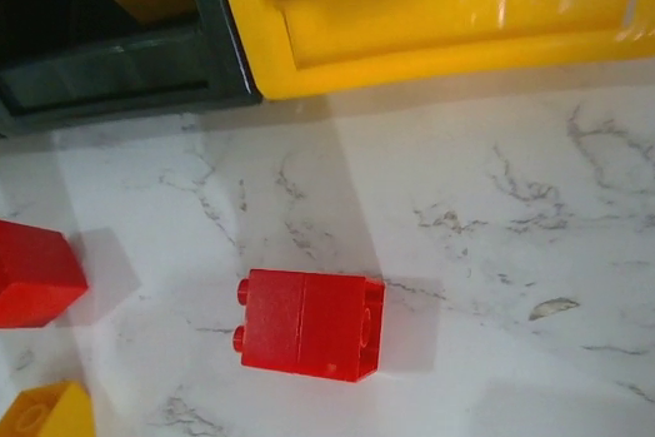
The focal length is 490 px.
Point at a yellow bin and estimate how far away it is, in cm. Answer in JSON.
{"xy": [446, 31], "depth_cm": 13.8}
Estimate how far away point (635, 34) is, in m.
0.126
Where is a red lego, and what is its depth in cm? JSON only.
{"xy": [311, 323], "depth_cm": 15.0}
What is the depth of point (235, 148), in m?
0.200
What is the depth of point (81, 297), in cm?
22.2
